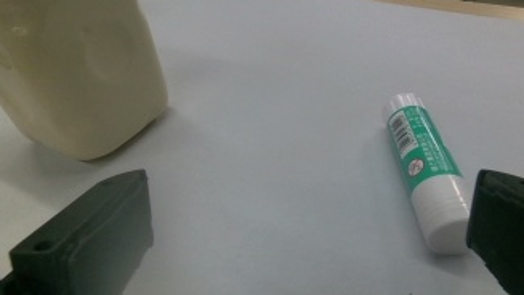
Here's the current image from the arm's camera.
The glue stick is roughly 2 centimetres across.
The depth of the glue stick is 16 centimetres.
